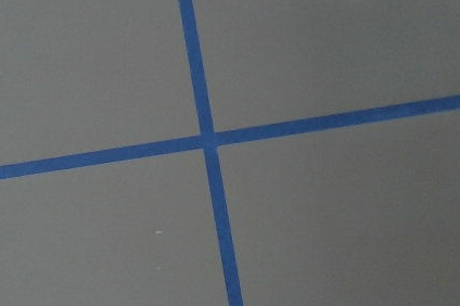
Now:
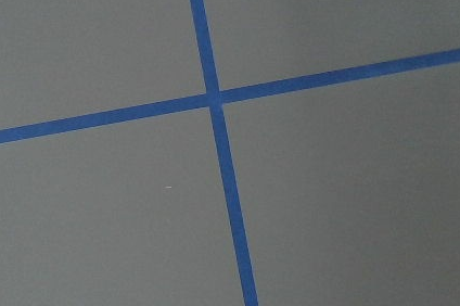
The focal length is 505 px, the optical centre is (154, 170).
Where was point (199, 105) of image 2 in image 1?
[192, 147]
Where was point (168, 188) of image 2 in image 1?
[158, 233]
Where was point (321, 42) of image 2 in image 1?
[324, 83]
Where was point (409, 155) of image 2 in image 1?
[418, 205]
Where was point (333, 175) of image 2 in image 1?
[334, 224]
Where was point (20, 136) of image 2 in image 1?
[6, 175]
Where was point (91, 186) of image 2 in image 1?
[78, 229]
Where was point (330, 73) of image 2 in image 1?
[332, 115]
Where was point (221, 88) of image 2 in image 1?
[216, 130]
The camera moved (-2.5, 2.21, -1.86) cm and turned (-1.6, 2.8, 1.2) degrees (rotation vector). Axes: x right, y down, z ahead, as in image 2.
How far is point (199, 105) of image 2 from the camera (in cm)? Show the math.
Match in image 1: (192, 147)
Lens distortion: small
With the camera's turn undone = (192, 147) rotated by (1.6, -2.8, -1.2) degrees = (167, 132)
Disparity in x = 167 - 199 = -32 px
Pixels from centre = 167 - 154 = 13 px
Depth = (focal length * move right - pixels from centre * move ahead) / disparity = (505 * (-2.5) - 13 * (-1.86)) / (-32) = (-1262.5 - (-24.18)) / (-32) = -1238.32 / (-32) = 38.7 cm
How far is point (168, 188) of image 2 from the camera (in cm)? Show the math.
Match in image 1: (158, 233)
Lens distortion: small
With the camera's turn undone = (158, 233) rotated by (1.6, -2.8, -1.2) degrees = (135, 219)
Disparity in x = 135 - 168 = -33 px
Pixels from centre = 135 - 154 = -19 px
Depth = (focal length * move right - pixels from centre * move ahead) / disparity = (505 * (-2.5) - (-19) * (-1.86)) / (-33) = (-1262.5 - 35.34) / (-33) = -1297.84 / (-33) = 39.3 cm
